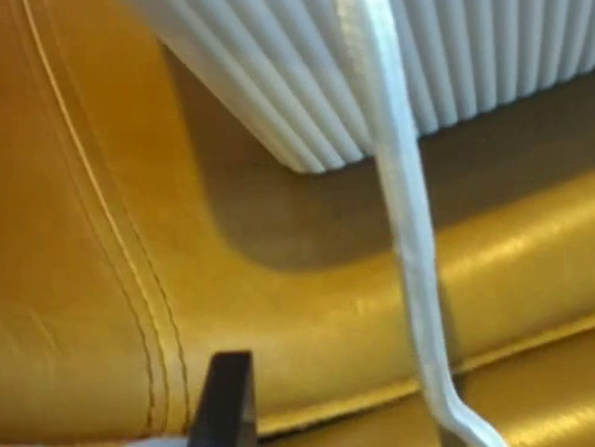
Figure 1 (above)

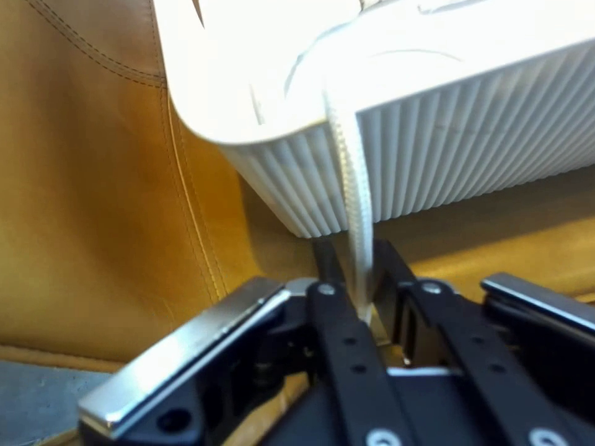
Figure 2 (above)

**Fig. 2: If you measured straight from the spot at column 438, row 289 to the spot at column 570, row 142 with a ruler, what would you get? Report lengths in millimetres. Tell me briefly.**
135mm

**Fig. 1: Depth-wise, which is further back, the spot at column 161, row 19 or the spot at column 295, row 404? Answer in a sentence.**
The spot at column 295, row 404 is farther.

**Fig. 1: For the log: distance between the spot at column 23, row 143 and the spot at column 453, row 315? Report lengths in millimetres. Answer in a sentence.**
They're about 132mm apart.

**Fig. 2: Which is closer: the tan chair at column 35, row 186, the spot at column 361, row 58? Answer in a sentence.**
It's the tan chair at column 35, row 186.

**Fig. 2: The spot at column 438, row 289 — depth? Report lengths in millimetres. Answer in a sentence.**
The depth is 127mm.

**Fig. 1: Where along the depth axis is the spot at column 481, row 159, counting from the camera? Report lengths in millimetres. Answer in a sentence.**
It's about 268mm away.

